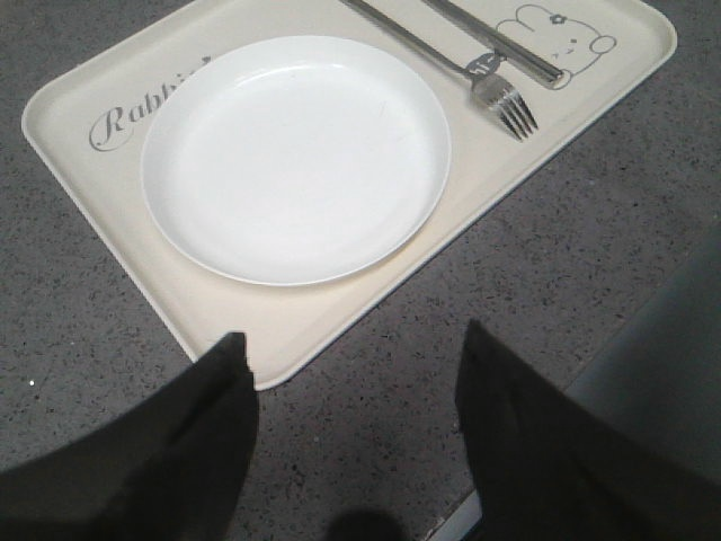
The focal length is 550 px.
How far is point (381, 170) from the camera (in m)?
0.34
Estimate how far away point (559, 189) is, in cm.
33.1
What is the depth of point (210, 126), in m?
0.36
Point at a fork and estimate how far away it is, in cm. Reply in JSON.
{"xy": [497, 95], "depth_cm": 34.6}
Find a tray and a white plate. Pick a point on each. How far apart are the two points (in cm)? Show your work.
Tray: pixel (86, 123), depth ≈ 37.1 cm
White plate: pixel (296, 160), depth ≈ 34.7 cm
Offset in the image plane ≈ 14.6 cm
Depth offset = 37.1 − 34.7 = 2.4 cm
Total distance = √(offset in the image plane² + depth offset²) = √(14.6² + 2.4²) = 14.8 cm
